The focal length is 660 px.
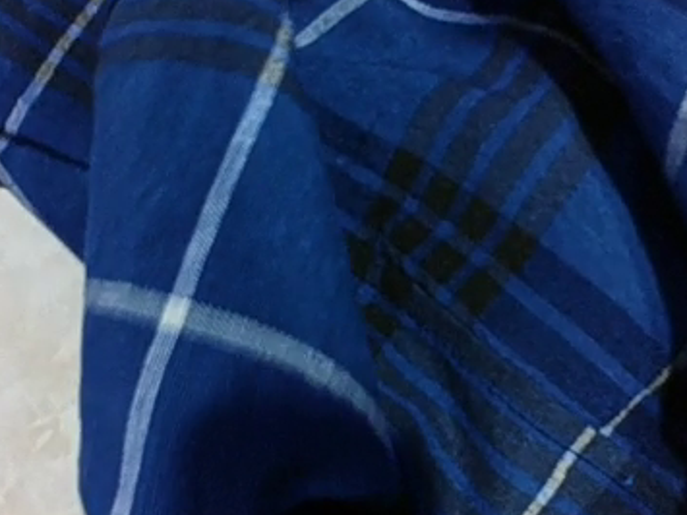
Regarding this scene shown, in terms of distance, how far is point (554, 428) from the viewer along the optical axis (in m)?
0.122

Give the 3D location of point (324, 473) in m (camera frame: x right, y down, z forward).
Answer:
(-0.003, 0.034, 0.101)

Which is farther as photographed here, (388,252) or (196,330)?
(388,252)

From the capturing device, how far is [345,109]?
135mm

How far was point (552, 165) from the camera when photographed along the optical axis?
5.14 inches

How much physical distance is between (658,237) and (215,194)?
9.0cm

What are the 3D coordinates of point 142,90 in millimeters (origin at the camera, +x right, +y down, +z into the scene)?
(-35, -29, 109)

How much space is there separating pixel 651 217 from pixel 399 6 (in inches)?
2.81

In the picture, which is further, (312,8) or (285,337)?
(312,8)

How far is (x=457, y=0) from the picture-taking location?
0.139m

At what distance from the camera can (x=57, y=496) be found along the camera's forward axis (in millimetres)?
123

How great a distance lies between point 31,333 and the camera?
5.14 inches

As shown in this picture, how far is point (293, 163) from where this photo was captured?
4.32 inches

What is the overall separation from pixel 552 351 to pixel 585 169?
0.126 feet

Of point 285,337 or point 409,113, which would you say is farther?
point 409,113

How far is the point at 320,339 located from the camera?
0.105m

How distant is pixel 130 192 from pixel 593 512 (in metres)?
0.104

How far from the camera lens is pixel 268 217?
0.105 meters

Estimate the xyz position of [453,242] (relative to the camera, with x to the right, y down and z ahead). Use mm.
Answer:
(22, -3, 131)

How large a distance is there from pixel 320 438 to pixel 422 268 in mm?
44

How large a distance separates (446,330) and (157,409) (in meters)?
0.059
